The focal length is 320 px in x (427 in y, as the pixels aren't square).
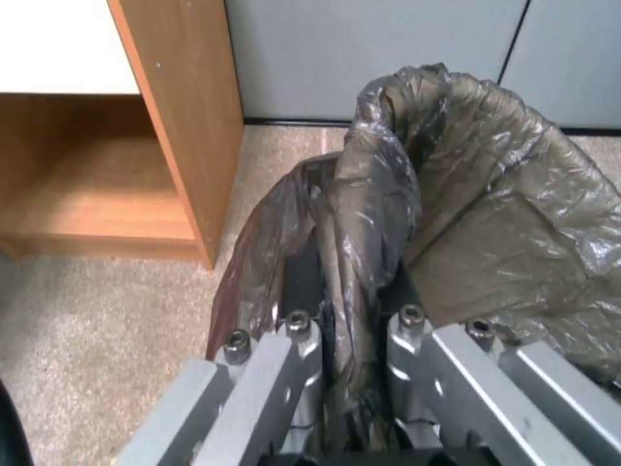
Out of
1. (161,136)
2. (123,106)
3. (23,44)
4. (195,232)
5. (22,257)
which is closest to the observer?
(23,44)

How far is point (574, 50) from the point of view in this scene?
57.4 centimetres

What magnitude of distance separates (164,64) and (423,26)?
17.69 inches

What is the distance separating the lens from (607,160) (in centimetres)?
68.4

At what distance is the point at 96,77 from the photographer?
32.7cm

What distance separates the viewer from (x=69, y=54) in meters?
0.309

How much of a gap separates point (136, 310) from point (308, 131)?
0.452m

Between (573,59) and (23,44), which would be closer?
(23,44)

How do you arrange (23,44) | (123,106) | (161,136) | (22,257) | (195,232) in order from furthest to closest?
(123,106), (22,257), (195,232), (161,136), (23,44)

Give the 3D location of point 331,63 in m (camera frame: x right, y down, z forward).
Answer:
(0.044, -0.263, 0.641)

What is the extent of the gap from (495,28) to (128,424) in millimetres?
778

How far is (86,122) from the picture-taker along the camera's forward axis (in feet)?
2.249

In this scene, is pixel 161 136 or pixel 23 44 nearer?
pixel 23 44

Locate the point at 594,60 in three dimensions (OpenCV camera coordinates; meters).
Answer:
(0.524, -0.244, 0.581)

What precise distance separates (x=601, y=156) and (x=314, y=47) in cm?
64.6

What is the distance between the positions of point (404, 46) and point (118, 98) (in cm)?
63.2

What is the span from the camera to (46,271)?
1.923 ft

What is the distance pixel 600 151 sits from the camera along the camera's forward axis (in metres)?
0.690

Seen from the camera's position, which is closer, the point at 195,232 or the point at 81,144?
the point at 195,232

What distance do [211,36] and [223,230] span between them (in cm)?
25.6

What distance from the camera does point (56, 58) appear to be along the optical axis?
1.016 feet

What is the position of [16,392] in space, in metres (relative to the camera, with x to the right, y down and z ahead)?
(-0.448, 0.178, 0.485)

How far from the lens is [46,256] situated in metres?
0.604
